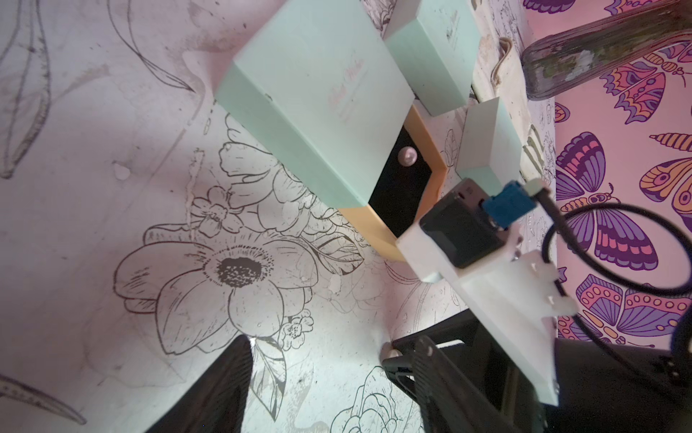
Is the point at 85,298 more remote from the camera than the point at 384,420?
No
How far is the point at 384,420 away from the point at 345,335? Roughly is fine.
0.08 meters
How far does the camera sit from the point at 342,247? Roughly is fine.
0.18 meters
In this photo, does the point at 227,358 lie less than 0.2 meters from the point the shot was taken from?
Yes
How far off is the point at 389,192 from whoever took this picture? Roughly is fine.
0.18 meters
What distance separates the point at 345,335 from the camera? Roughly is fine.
0.17 meters
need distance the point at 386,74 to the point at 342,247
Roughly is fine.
0.11 meters
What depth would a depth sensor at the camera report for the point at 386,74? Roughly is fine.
0.16 meters
